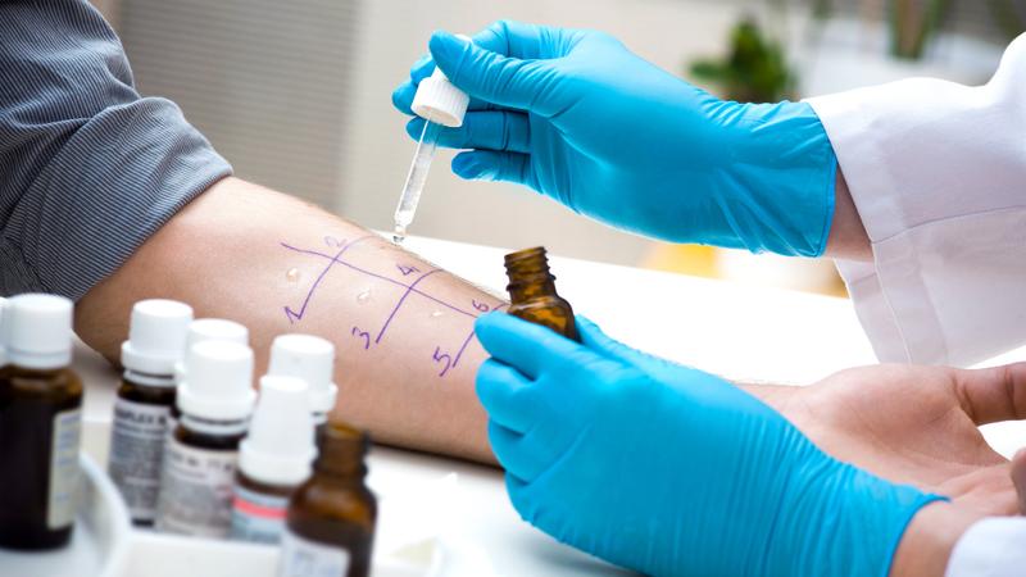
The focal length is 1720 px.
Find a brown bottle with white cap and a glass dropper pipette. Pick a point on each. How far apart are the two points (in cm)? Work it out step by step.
Brown bottle with white cap: pixel (146, 401), depth ≈ 54.3 cm
Glass dropper pipette: pixel (434, 116), depth ≈ 76.0 cm
Gap in the image plane ≈ 13.8 cm
Depth gap = 76.0 - 54.3 = 21.7 cm
Distance = sqrt(gap in the image plane^2 + depth gap^2) = sqrt(13.8^2 + 21.7^2) = 25.7 cm
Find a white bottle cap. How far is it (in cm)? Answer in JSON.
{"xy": [280, 434], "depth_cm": 51.1}
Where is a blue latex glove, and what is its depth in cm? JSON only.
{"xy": [635, 141], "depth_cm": 77.2}
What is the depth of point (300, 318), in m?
0.700
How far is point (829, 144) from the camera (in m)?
0.781
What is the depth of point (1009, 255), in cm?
77.5
